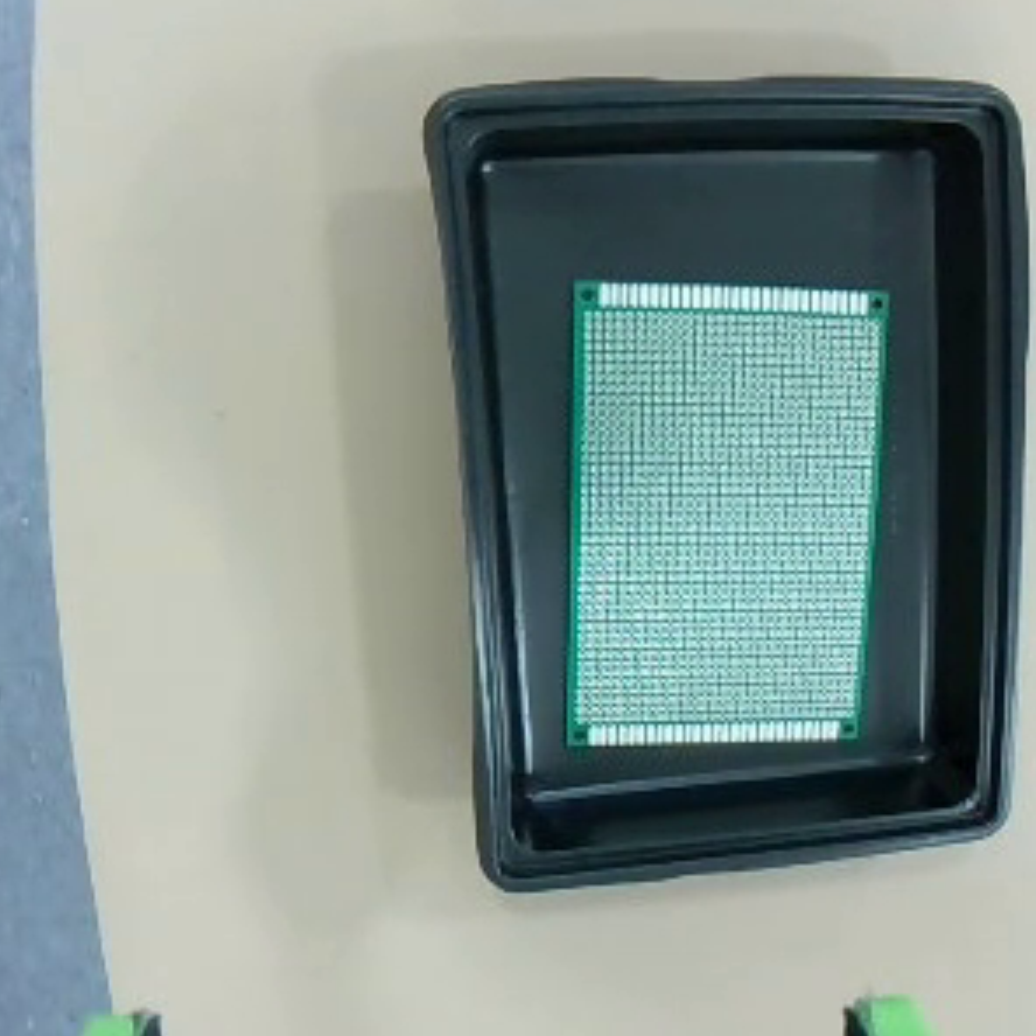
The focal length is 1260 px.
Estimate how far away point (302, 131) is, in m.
0.28
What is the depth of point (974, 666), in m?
0.31
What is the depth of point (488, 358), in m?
0.28
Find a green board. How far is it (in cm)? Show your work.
Position in the image: (726, 400)
Opposite edges: (722, 743), (731, 288)
Size in pixels = √((731 - 722)² + (743 - 288)²) = 455 px
Real size ≈ 11.8 cm
Distance = focal length · real size / size in pixels = 1260 · 11.8 / 455 = 32.7 cm
